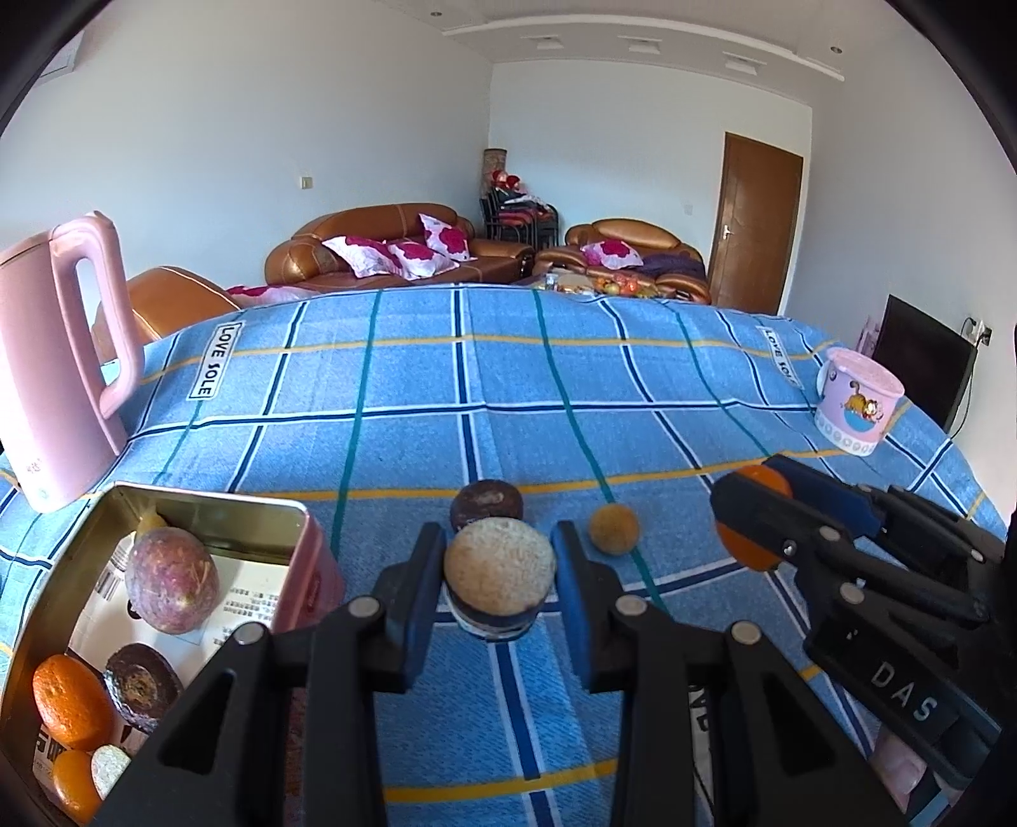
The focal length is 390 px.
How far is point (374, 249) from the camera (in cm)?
200.0
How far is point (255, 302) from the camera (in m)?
1.042
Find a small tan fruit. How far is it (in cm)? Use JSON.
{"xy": [614, 528], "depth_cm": 18.4}
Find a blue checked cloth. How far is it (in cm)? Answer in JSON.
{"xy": [445, 394], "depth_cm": 29.0}
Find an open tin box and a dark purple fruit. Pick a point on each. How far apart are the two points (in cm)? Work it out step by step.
Open tin box: at (210, 506), depth: about 14.5 cm
Dark purple fruit: at (487, 503), depth: about 18.8 cm
Offset across the image: about 13.0 cm
Depth offset = 18.8 - 14.5 = 4.3 cm
Straight-line distance = sqrt(offset across the image^2 + depth offset^2) = sqrt(13.0^2 + 4.3^2) = 13.7 cm
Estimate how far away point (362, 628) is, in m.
0.071
